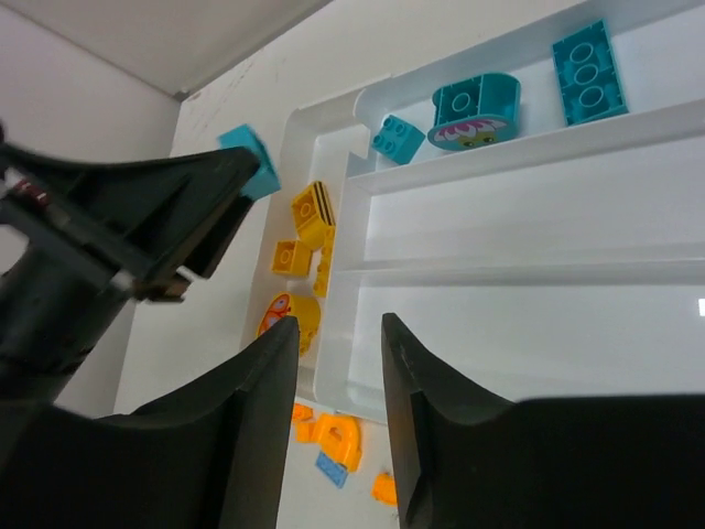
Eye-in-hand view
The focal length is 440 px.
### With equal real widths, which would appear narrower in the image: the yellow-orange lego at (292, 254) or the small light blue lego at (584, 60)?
the yellow-orange lego

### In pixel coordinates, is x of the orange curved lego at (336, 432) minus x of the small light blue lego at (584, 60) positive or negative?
negative

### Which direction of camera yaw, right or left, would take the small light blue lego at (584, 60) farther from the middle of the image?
left

